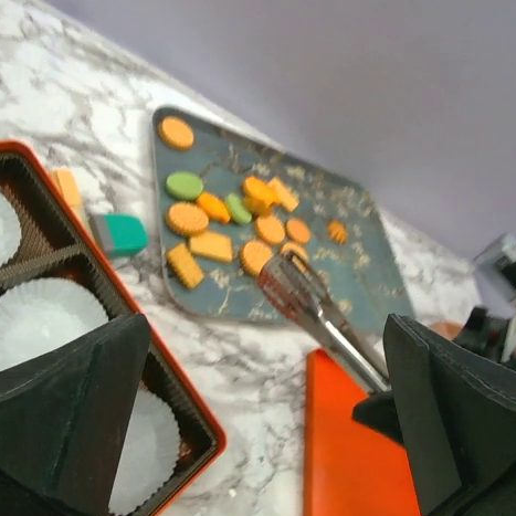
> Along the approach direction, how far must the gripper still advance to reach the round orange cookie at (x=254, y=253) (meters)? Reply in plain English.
The forward offset of the round orange cookie at (x=254, y=253) from the gripper's fingertips along the gripper's axis is 0.283m.
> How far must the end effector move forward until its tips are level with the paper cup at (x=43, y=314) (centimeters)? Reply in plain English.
The fingertips would draw even with the paper cup at (x=43, y=314) after a forward move of 12.5cm.
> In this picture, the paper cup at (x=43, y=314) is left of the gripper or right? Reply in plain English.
Aligning the TCP with the paper cup at (x=43, y=314) requires a shift to the left.
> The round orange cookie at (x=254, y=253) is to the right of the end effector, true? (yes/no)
no
